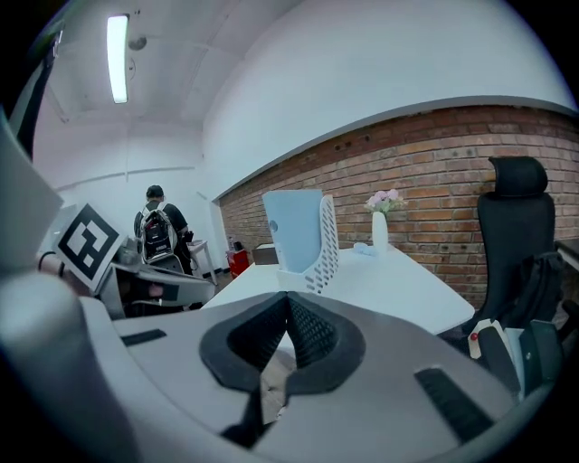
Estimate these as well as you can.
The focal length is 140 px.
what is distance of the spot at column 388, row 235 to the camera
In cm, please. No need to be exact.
67 cm, roughly.
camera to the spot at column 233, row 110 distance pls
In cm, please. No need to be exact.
122 cm or so.
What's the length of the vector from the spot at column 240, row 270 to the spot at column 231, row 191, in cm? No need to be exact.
Approximately 117 cm.
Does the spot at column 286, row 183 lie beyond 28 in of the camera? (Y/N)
Y.
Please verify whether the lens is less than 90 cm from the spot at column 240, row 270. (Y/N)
N.
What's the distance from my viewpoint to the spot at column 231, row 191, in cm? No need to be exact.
Roughly 189 cm.
